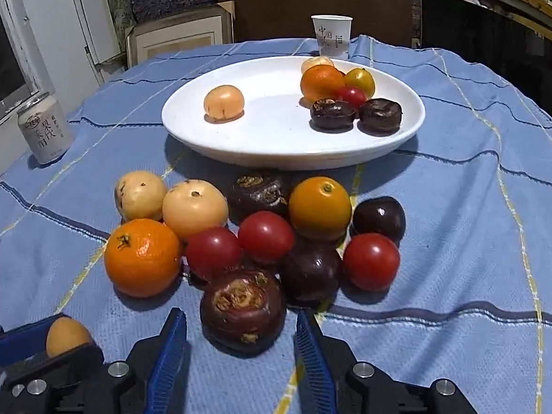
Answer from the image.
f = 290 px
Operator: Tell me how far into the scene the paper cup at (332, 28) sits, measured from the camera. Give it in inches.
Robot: 14.4 inches
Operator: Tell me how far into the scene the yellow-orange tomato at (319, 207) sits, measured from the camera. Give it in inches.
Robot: 5.8 inches
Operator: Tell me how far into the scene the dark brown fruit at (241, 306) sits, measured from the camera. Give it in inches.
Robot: 5.0 inches
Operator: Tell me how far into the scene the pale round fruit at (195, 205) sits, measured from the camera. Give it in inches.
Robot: 6.5 inches
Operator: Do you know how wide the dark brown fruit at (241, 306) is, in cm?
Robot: 3.9 centimeters
